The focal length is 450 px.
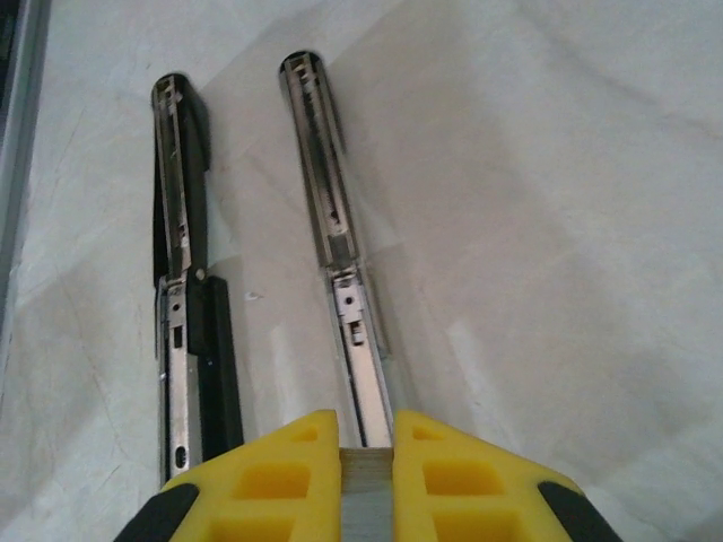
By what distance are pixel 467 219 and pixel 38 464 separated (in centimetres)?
26.6

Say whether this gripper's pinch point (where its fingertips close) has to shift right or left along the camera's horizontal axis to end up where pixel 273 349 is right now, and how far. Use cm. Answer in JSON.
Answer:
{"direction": "left", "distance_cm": 4.4}

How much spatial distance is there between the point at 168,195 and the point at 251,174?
1.97 inches

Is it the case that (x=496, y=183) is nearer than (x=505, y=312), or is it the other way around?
(x=505, y=312)

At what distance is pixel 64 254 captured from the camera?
285 mm

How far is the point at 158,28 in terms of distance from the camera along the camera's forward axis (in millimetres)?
338

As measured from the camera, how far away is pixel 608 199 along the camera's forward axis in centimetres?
21.6

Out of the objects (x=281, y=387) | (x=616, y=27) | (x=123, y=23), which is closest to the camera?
(x=281, y=387)

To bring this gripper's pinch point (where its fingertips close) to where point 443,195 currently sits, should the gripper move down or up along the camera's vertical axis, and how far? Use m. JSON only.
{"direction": "up", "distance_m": 0.076}

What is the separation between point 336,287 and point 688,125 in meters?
0.19

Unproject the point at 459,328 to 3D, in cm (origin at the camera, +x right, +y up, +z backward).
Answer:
(4.9, -2.7, -21.2)

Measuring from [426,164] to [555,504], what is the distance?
209 millimetres

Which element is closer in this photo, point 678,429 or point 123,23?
point 678,429

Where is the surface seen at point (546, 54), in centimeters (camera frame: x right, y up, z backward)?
(10.8, 12.4, -25.1)

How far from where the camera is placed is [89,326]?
0.26 meters

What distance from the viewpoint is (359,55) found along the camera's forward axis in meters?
0.28

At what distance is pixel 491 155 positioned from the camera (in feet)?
0.78

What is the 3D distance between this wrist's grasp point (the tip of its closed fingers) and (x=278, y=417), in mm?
137

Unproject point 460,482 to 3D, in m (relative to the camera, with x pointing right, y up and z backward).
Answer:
(0.017, -0.034, -0.072)

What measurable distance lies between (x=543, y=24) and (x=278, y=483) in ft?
0.94

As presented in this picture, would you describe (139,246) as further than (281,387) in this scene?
Yes

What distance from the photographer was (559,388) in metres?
0.19

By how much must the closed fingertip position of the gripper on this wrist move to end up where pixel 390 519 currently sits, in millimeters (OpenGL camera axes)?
(5, -14, 6)

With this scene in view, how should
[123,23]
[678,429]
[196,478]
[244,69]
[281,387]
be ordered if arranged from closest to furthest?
[196,478]
[678,429]
[281,387]
[244,69]
[123,23]

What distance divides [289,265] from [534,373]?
0.14 metres

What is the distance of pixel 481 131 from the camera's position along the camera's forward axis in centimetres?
24.4

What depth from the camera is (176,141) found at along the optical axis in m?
0.26
